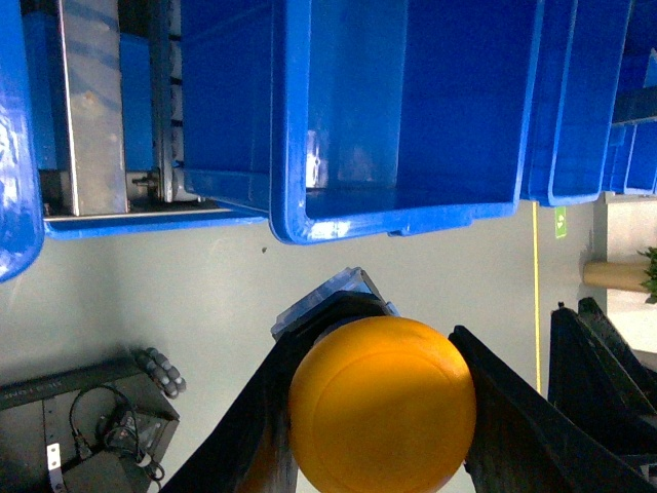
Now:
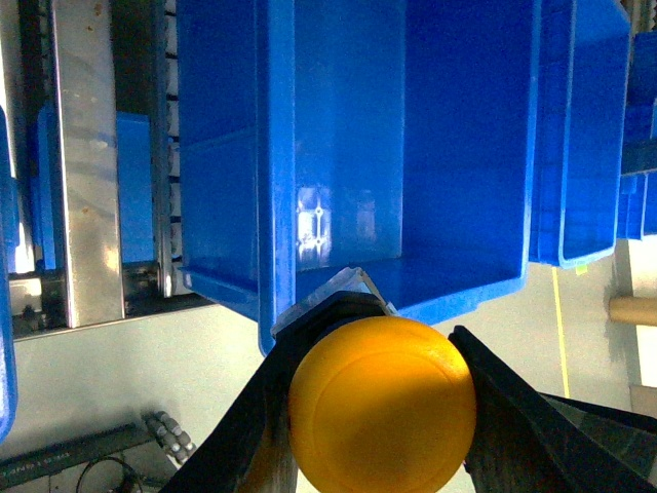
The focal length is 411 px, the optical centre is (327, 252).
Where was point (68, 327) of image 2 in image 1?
[72, 214]
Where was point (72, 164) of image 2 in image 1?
[73, 44]
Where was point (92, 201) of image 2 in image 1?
[95, 87]
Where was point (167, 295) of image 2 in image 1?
[168, 200]
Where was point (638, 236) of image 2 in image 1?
[621, 189]
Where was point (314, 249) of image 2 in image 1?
[313, 168]
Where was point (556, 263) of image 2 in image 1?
[545, 199]
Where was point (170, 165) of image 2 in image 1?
[172, 66]
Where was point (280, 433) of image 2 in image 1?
on the gripper
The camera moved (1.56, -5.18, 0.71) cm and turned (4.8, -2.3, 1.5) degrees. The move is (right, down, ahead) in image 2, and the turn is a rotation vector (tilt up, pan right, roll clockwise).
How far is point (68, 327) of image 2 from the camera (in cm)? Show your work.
Same point in image 1: (72, 214)
Lens distortion: small
Without the rotation = (72, 214) rotated by (-4.8, 2.3, -1.5) degrees = (95, 255)
Parallax in y = 255 - 327 = -72 px
Pixels from centre = 255 - 252 = 3 px
Depth = (focal length * move down - pixels from centre * move ahead) / parallax = (411 * (-5.18) - 3 * 0.71) / (-72) = (-2128.98 - 2.13) / (-72) = -2131.11 / (-72) = 29.6 cm
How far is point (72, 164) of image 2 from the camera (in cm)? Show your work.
Same point in image 1: (73, 44)
Lens distortion: small
Without the rotation = (73, 44) rotated by (-4.8, 2.3, -1.5) degrees = (99, 96)
Parallax in y = 96 - 164 = -68 px
Pixels from centre = 96 - 252 = -156 px
Depth = (focal length * move down - pixels from centre * move ahead) / parallax = (411 * (-5.18) - (-156) * 0.71) / (-68) = (-2128.98 - (-110.76)) / (-68) = -2018.22 / (-68) = 29.7 cm
